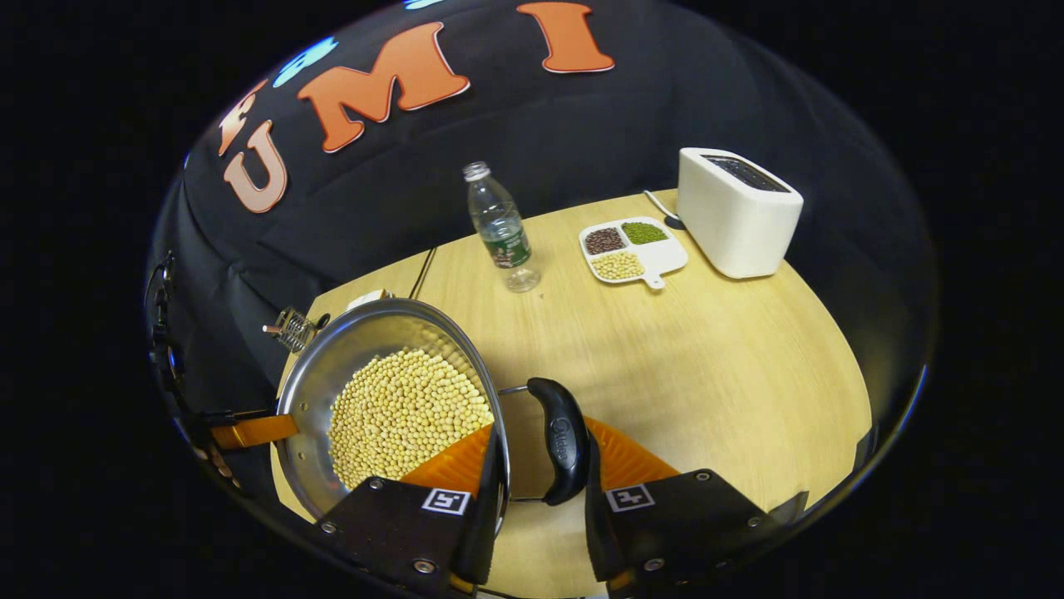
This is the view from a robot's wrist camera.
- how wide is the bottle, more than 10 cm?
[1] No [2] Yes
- [1]
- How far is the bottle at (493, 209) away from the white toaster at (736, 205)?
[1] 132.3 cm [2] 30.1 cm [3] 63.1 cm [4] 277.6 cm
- [2]
